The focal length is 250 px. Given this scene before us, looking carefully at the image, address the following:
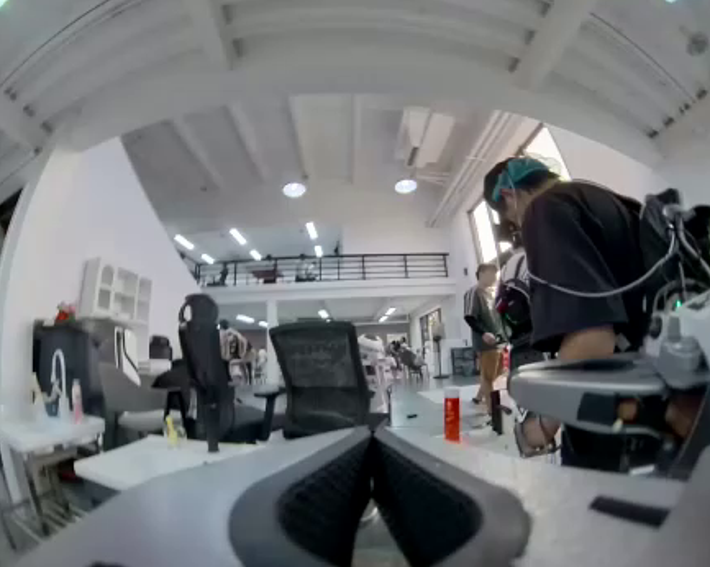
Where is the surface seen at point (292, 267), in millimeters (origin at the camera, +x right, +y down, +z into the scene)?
(-1762, -450, 6943)

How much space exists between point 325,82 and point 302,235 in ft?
19.34

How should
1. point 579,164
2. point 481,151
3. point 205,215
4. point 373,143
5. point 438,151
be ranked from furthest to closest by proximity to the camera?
point 205,215 → point 373,143 → point 438,151 → point 481,151 → point 579,164

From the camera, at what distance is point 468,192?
18.468 feet

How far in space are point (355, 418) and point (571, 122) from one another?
2542 mm

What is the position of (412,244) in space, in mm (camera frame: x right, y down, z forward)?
(1651, -1136, 7031)

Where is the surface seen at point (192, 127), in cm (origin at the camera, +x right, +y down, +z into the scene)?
(-354.8, -345.0, 449.4)

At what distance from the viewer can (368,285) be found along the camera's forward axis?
21.507 ft

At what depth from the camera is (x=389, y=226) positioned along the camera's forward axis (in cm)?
706.4

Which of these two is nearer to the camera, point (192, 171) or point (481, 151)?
point (481, 151)

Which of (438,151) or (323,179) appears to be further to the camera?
(323,179)

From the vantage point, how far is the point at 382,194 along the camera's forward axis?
23.033 feet

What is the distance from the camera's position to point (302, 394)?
118.6cm

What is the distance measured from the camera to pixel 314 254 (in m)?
7.23

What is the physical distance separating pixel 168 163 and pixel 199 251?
2648 millimetres

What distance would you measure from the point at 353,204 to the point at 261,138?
2932mm

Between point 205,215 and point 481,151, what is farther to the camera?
point 205,215

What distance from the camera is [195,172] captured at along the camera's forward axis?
555.4 centimetres

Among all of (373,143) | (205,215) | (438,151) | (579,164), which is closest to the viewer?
(579,164)

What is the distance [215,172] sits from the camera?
5.77 meters

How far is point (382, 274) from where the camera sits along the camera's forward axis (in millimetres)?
6782

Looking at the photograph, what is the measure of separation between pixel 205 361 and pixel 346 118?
5.57 metres

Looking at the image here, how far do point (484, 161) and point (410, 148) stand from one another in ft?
5.17
